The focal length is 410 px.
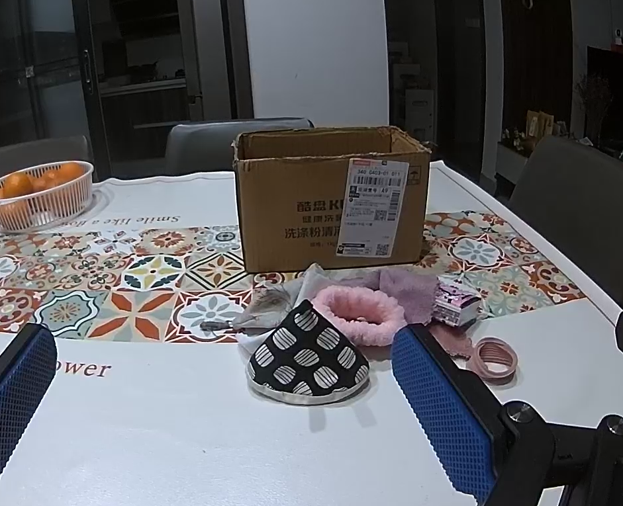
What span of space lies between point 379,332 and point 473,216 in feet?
1.291

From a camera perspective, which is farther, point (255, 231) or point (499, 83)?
point (499, 83)

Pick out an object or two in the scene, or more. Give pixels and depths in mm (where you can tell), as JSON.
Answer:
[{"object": "pink ring", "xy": [495, 357]}, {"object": "patterned runner", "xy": [70, 284], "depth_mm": 469}, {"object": "black-and-white patterned pouch", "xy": [305, 360], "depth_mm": 318}, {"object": "fluffy pink band", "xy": [358, 314]}, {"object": "open cardboard box", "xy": [332, 198], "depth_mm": 467}]

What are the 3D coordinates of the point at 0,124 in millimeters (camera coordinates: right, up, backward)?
(-1565, 640, -1552)

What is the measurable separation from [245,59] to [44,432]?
1553 mm

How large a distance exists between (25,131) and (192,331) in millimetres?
1875

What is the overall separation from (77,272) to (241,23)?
1.330m

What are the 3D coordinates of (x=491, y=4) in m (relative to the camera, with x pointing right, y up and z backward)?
(1.351, 1.624, -2.241)

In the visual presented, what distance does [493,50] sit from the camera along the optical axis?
240.2 cm

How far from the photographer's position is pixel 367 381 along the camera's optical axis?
0.349m

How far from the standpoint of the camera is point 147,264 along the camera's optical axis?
20.70 inches

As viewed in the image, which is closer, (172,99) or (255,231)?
(255,231)

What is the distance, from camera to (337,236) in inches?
19.44

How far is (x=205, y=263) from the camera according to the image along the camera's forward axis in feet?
1.744

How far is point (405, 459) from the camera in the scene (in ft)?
0.907

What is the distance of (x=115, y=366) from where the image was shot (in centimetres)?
34.9

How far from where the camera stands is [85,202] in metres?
0.702

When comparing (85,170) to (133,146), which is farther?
(133,146)
